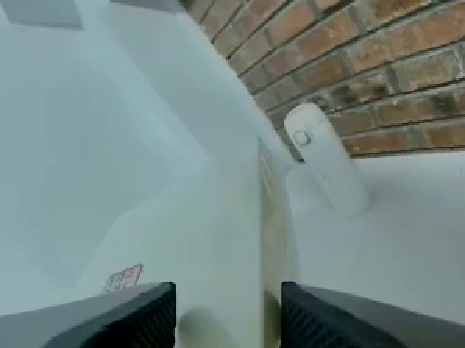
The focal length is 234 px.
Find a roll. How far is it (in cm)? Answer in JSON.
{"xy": [323, 156], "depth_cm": 34.5}
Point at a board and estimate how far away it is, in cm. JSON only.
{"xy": [212, 250], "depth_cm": 13.9}
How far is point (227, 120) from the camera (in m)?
0.639
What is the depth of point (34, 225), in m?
0.530
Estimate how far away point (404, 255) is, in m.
0.270
